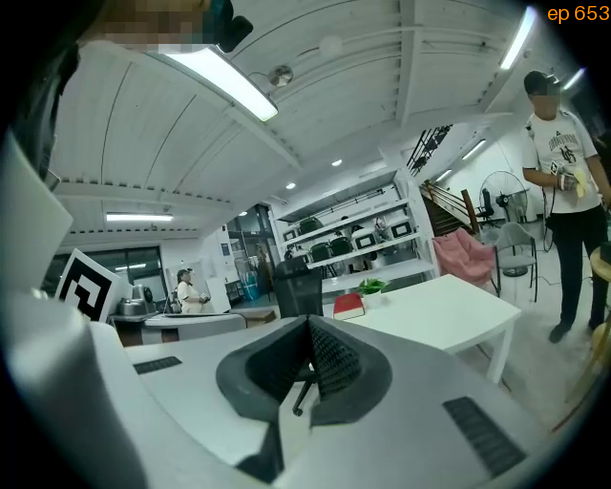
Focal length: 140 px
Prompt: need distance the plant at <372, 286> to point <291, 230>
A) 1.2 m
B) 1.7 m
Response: B

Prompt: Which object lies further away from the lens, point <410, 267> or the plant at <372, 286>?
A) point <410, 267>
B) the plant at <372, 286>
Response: A

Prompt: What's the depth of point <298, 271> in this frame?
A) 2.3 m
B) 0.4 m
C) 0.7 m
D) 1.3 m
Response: D

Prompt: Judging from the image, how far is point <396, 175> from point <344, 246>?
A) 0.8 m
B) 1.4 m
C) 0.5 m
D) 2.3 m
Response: B

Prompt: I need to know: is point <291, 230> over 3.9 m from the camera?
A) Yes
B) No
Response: B

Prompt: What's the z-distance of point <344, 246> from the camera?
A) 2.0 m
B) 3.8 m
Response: A

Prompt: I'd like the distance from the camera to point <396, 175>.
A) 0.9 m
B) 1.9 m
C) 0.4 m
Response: B

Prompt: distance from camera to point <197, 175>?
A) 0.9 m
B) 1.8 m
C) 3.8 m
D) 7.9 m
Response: B

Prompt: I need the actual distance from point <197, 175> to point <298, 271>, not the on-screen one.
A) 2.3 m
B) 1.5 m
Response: A

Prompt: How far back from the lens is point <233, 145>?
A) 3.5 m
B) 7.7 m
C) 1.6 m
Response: C

